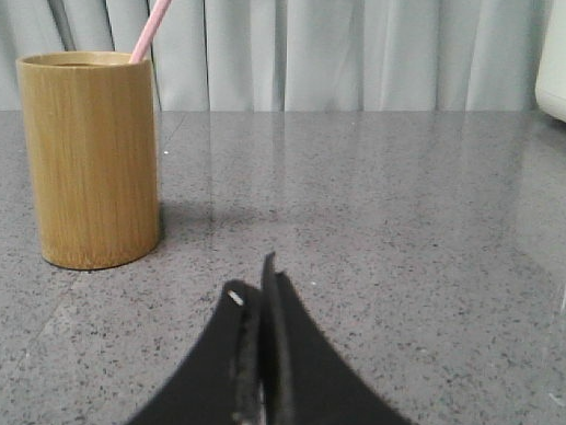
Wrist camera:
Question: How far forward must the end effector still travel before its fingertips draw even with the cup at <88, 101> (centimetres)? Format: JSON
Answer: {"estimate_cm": 21}

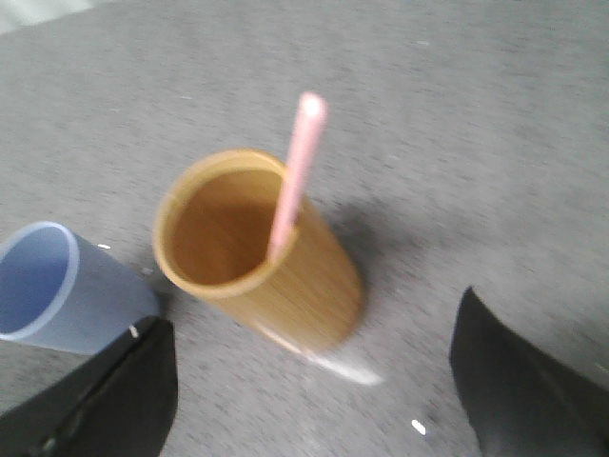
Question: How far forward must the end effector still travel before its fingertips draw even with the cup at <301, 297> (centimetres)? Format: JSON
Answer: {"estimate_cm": 12}

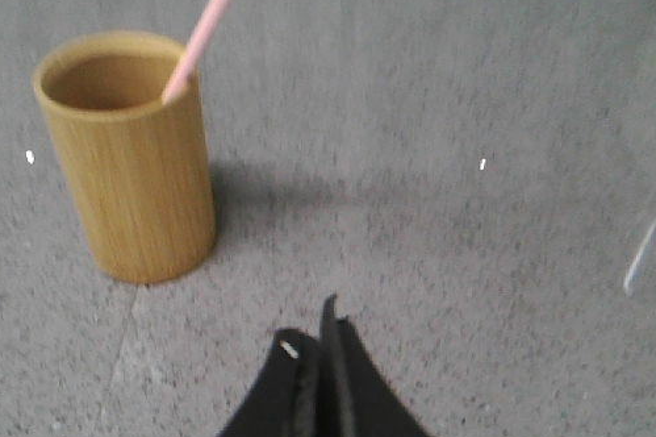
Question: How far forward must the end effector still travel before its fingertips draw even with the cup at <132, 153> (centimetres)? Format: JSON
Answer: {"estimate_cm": 21}

